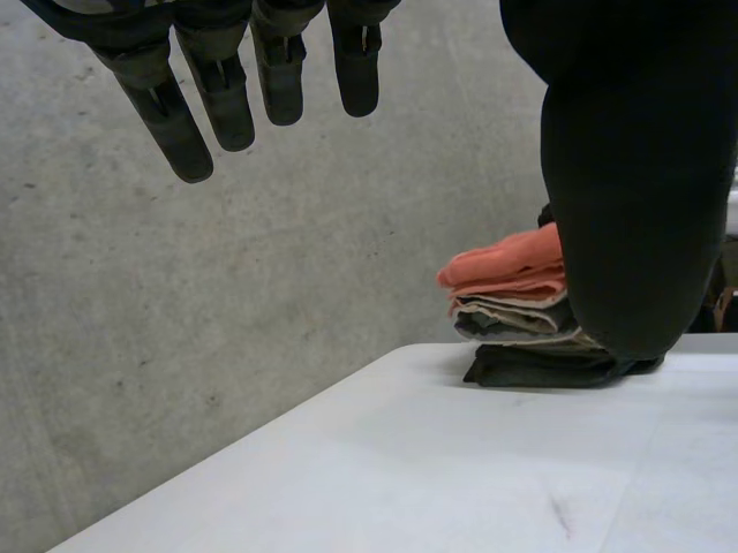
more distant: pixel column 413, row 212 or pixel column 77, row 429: pixel column 413, row 212
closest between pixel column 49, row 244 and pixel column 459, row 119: pixel column 49, row 244
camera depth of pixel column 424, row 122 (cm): 115.8
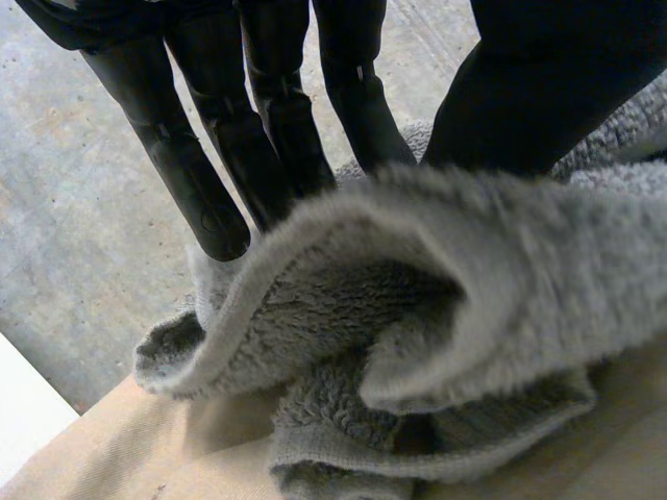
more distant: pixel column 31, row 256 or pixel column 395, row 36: pixel column 395, row 36
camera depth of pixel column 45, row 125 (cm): 42.2
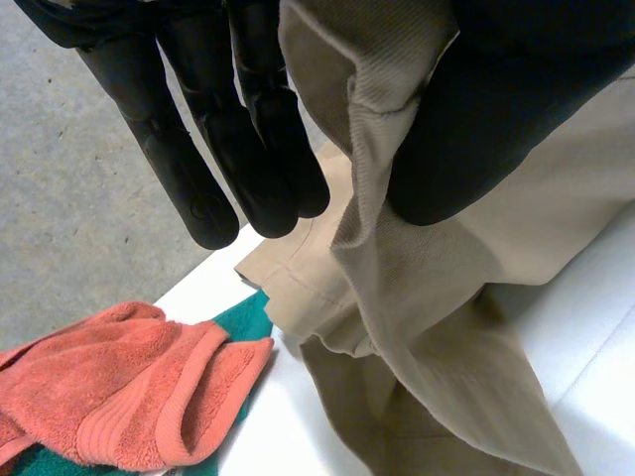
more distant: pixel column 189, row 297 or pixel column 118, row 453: pixel column 189, row 297
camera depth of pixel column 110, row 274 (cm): 57.3
